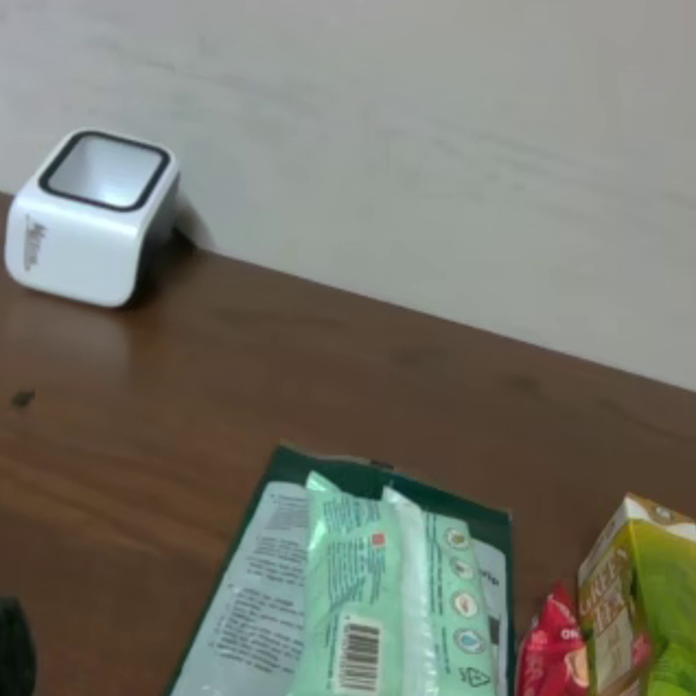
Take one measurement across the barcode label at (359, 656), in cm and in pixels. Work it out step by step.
Actual size ≈ 2.7 cm
Edge pixels: (355, 695), (363, 619)
Apparent size = √((363 - 355)² + (695 - 619)²) = 76 px
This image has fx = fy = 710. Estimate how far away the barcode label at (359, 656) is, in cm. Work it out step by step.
Distance from the camera = focal length × actual size / apparent size = 710 × 2.7 / 76 = 25.2 cm
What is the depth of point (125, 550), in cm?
31.5
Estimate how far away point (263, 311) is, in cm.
54.7
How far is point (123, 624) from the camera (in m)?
0.283
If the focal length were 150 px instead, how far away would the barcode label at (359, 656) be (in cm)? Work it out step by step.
Distance from the camera = focal length × actual size / apparent size = 150 × 2.7 / 76 = 5.3 cm
